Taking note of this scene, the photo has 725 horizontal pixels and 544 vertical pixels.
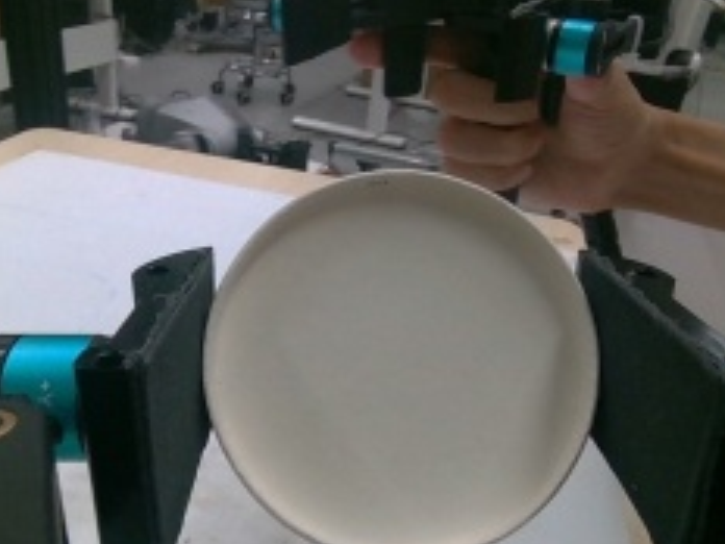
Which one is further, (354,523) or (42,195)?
(42,195)

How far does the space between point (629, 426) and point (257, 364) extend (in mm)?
46

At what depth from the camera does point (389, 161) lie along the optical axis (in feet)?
8.002

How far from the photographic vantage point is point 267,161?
6.628 ft

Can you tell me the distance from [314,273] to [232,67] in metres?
3.417

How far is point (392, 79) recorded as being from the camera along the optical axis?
276 mm

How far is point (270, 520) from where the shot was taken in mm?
282

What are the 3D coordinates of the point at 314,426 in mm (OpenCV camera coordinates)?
(-6, 19, 83)

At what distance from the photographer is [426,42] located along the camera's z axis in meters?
0.274

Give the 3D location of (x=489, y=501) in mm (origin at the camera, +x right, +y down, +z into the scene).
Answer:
(15, 28, 83)

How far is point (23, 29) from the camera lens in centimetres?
127.9

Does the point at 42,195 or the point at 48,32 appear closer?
the point at 42,195

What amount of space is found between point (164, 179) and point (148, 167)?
5.9cm

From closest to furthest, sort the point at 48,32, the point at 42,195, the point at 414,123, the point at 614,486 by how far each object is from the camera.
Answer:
the point at 614,486 → the point at 42,195 → the point at 48,32 → the point at 414,123

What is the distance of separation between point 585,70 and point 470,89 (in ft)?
0.291

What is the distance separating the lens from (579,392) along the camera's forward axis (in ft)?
0.282

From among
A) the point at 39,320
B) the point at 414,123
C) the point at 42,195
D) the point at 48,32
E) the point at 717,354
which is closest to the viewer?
the point at 717,354

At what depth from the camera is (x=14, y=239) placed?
1.538ft

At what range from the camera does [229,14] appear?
3782 mm

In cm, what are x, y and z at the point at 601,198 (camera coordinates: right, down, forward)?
(11.4, -3.5, 33.0)

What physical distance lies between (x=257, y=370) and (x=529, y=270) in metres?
0.037

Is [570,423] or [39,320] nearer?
[570,423]
